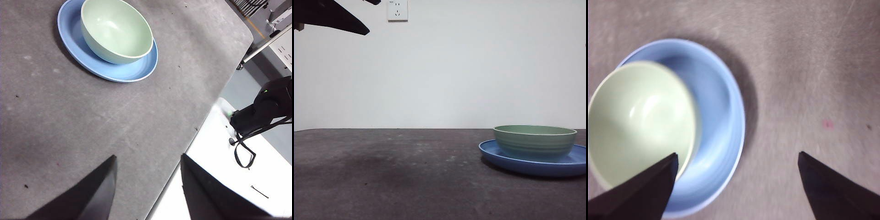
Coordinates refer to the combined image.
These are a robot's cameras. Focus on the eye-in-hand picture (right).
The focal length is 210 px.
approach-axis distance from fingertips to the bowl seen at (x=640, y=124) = 0.15 m
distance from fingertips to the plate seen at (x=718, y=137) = 0.12 m
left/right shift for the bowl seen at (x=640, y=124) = 0.13 m to the left
